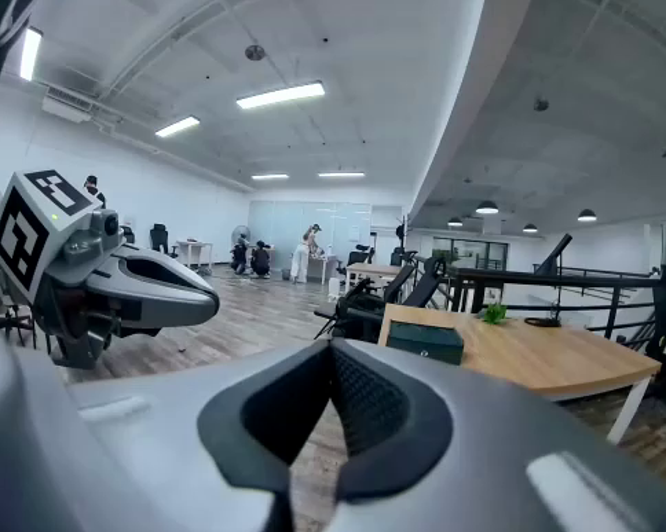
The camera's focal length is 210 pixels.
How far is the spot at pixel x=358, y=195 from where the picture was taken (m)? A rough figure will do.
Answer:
5.7
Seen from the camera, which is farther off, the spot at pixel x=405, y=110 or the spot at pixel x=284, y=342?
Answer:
spot at pixel x=405, y=110
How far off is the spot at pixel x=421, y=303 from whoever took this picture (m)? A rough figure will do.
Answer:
1.4
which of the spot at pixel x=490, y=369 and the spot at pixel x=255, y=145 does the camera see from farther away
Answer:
spot at pixel x=255, y=145
